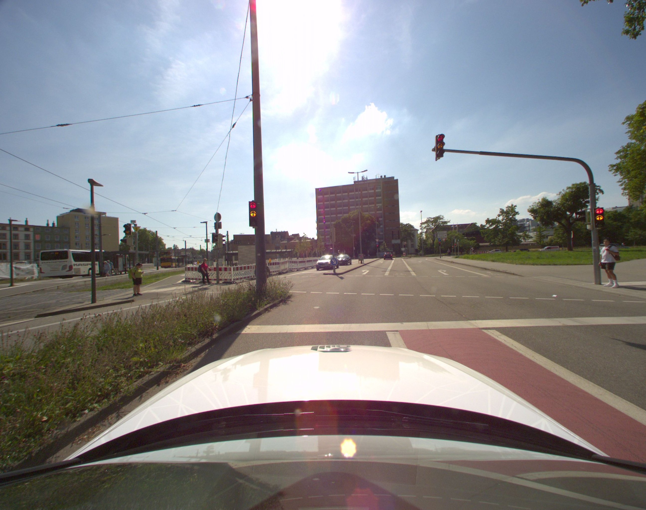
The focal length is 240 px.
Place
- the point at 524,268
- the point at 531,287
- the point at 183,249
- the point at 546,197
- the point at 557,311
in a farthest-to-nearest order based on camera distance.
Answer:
the point at 183,249, the point at 546,197, the point at 524,268, the point at 531,287, the point at 557,311

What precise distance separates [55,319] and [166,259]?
61.7 meters

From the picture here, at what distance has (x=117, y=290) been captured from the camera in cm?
1464

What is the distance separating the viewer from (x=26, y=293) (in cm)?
1429

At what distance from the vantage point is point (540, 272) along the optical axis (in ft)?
47.6

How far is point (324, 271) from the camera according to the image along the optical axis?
21.6 meters

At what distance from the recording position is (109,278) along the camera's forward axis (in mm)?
23066

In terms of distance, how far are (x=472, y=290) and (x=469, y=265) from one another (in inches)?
697

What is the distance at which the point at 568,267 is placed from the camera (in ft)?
53.6

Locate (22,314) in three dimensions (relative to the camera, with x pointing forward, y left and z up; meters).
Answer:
(8.27, 10.45, -2.04)

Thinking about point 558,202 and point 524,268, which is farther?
point 558,202

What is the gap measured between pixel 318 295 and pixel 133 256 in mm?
36466

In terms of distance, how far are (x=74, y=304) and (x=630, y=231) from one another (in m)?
101

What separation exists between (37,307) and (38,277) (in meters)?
32.2

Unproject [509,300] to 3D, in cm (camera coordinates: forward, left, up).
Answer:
(735, -553, -142)

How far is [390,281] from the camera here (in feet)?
42.8

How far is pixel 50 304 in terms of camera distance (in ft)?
32.9

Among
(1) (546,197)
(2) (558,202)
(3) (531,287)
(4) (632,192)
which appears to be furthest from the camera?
(1) (546,197)

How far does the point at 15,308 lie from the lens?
30.7ft

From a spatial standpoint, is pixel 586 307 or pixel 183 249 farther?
pixel 183 249

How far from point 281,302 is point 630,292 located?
11615mm

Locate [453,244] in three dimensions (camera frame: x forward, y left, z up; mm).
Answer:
(75138, -39140, 2899)
